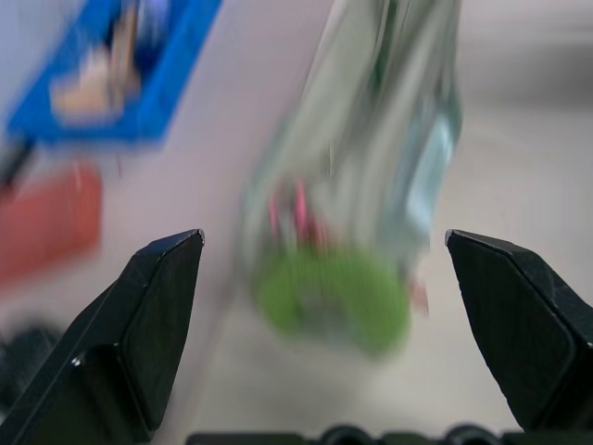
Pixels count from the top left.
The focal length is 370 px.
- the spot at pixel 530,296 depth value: 0.069m
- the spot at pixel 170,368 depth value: 0.077m
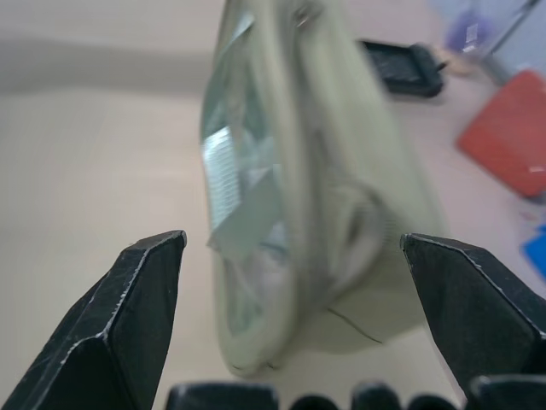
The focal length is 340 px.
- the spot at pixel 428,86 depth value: 0.492m
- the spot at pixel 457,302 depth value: 0.076m
